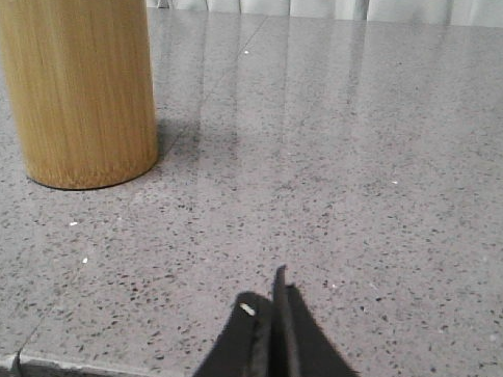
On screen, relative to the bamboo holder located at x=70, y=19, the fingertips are lower.
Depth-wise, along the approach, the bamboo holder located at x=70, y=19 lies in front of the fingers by 7 inches.
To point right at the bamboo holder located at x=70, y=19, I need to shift 4 inches to the left and 2 inches up.
